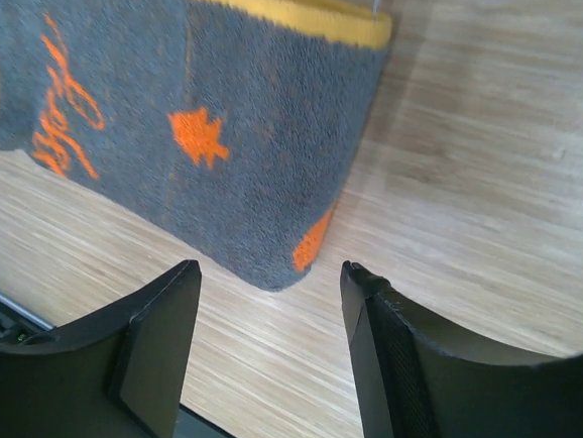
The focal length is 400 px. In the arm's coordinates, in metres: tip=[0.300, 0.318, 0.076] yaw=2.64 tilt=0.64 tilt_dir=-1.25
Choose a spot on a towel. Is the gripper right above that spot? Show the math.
Towel: at (206, 103)
Where the gripper would land: (306, 232)
Error right in the image ≈ -0.052 m
Error up in the image ≈ 0.051 m
Image right, in the arm's axes = (cos(yaw), sin(yaw)) = (cos(2.64), sin(2.64)) = (-0.877, 0.481)
Image up, in the arm's axes = (-sin(yaw), cos(yaw)) = (-0.481, -0.877)
Move = error right × image right + error up × image up = -0.052 × (-0.877, 0.481) + 0.051 × (-0.481, -0.877) = (0.021, -0.070) m
Goal = tip + move = (0.300, 0.318) + (0.021, -0.070) = (0.321, 0.248) m
Distance to move = √(0.021² + (-0.070)²) = 0.073 m
Lined up (within 0.02 m)? 0.073 ≥ 0.02, so no
